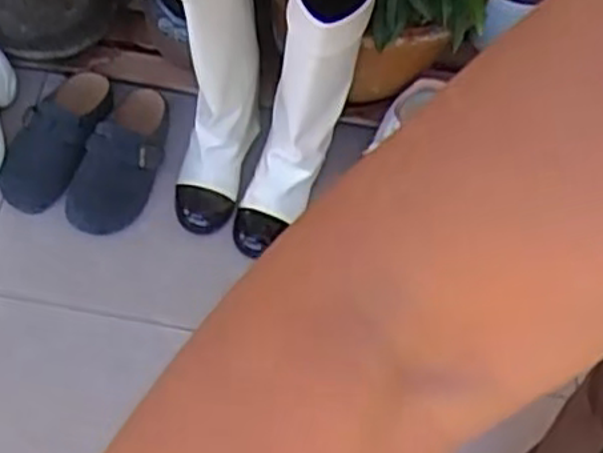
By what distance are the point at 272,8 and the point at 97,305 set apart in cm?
47.2

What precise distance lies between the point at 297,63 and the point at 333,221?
787 millimetres

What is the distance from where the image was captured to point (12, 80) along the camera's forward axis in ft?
4.018

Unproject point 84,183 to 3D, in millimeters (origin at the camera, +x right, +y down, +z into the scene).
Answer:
(-297, -59, 1131)

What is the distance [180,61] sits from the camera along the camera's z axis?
129.2cm

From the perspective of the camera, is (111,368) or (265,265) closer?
(265,265)

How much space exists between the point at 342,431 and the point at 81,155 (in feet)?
3.255

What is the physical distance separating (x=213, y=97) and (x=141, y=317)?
0.995 ft

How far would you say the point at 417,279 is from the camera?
19.9cm

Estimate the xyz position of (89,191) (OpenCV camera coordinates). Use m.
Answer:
(-0.290, -0.049, 1.135)

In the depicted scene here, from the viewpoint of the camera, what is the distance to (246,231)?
1.174 m

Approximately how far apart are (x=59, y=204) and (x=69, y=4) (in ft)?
0.885

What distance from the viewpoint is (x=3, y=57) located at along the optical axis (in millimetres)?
1204

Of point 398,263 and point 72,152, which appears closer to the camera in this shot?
point 398,263

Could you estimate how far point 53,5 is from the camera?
1105 mm

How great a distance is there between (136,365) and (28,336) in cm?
14.3

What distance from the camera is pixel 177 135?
118.9cm

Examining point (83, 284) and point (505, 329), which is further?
point (83, 284)

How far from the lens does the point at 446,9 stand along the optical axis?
1067 mm

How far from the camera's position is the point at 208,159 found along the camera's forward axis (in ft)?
3.759

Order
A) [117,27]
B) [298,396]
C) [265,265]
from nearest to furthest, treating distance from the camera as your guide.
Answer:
[298,396], [265,265], [117,27]

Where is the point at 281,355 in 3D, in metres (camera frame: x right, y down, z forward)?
(-0.005, 0.030, 0.200)

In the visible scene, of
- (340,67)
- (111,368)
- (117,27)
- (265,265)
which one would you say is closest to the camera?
(265,265)
